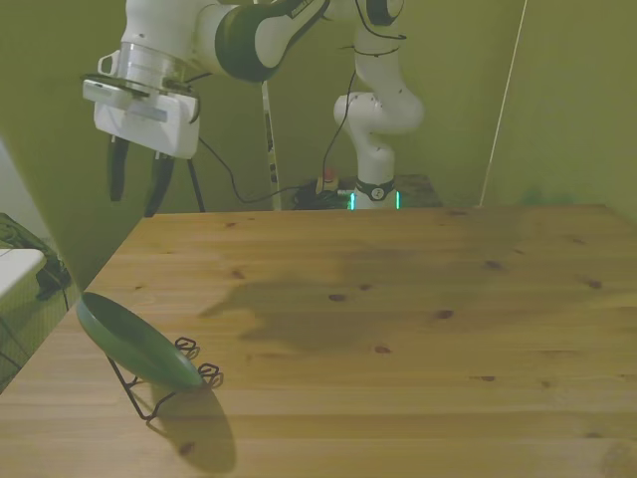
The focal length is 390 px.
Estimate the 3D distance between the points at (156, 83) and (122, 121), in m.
0.088
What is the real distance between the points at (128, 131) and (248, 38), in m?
0.213
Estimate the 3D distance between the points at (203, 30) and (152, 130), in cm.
15.8
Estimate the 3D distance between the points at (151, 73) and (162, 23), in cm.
6.3
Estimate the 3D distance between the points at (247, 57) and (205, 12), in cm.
10.2
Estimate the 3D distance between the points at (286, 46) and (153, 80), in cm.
19.1
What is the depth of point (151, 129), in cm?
52.6
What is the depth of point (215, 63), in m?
0.554
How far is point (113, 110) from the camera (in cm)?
56.9
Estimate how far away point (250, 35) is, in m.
0.507
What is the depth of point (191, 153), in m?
0.530
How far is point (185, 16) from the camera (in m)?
0.512
